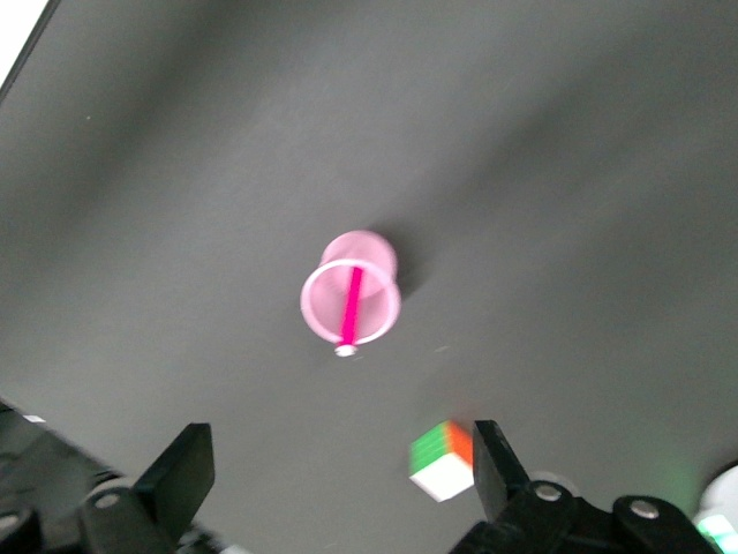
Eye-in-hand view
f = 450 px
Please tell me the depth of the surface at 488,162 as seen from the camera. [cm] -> That's 45.7 centimeters.
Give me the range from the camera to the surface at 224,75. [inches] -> 17.3 inches.
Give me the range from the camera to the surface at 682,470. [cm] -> I'd estimate 60.9 centimeters.
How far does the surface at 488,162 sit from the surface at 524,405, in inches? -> About 12.6 inches, straight-line.
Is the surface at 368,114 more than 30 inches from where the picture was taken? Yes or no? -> No
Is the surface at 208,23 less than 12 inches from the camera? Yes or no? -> No
